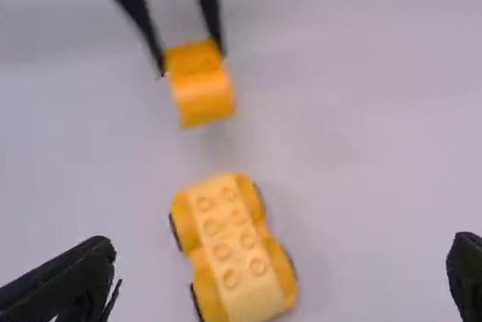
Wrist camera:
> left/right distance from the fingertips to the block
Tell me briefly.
Around 46 millimetres to the left.
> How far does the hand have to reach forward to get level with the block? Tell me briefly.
114 millimetres ahead.
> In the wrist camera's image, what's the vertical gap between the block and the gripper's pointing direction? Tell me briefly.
Looks like 8 millimetres up.
